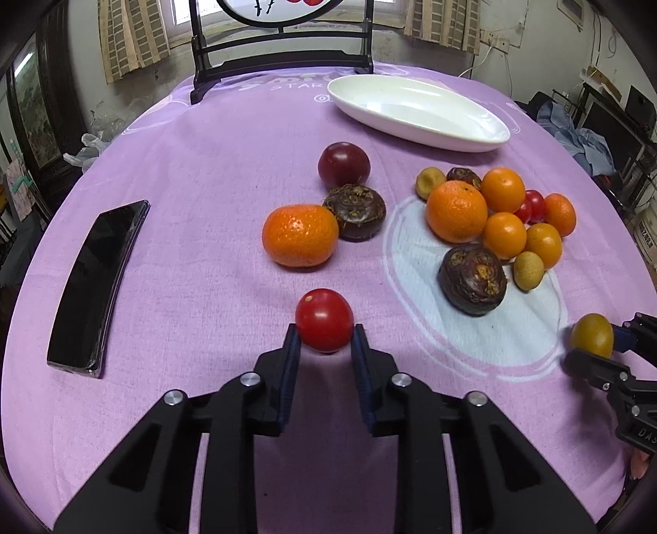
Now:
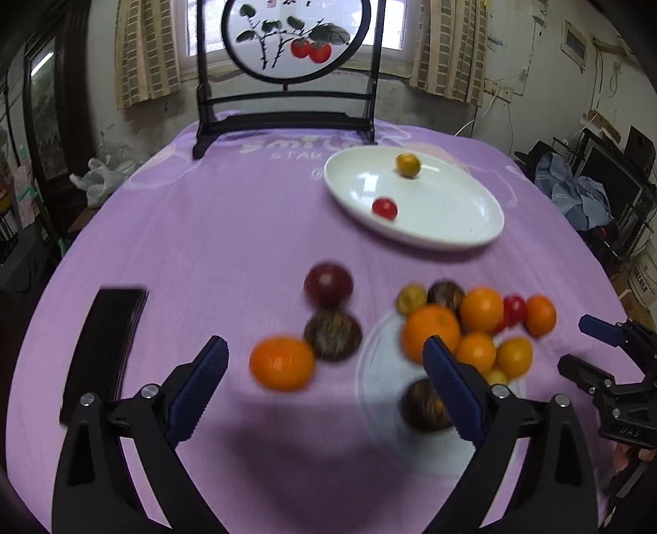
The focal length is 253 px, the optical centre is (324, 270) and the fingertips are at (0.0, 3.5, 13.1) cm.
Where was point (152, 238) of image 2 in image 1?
[153, 162]
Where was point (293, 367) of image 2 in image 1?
[315, 229]
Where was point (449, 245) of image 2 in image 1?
[460, 141]
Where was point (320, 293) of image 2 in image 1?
[336, 167]
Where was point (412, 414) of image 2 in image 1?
[452, 290]
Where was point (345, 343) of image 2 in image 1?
[369, 211]
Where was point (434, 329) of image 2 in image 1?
[461, 194]
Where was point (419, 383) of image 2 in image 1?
[455, 253]
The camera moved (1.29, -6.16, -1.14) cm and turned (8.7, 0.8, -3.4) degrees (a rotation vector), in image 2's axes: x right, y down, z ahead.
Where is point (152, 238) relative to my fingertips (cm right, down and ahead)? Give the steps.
In image 1: (153, 162)
Lens distortion: too large to triangulate
Depth by eye ≈ 24.9 cm
Right of the camera ≈ -20.6 cm
Down from the camera ≈ -3.9 cm
From the fingertips = (right, down, depth) − fingertips = (-20.6, -3.9, 24.9) − (0.0, 3.5, 13.1) = (-20.6, -7.4, 11.8) cm
Would the fingertips close on that exact spot? no
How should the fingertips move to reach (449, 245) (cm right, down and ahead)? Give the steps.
In image 1: (460, 141)
Lens distortion: too large to triangulate
Depth by eye ≈ 22.6 cm
Right of the camera ≈ 12.2 cm
Down from the camera ≈ -2.5 cm
From the fingertips = (right, down, depth) − fingertips = (12.2, -2.5, 22.6) − (0.0, 3.5, 13.1) = (12.2, -6.0, 9.5) cm
Would the fingertips close on that exact spot? no
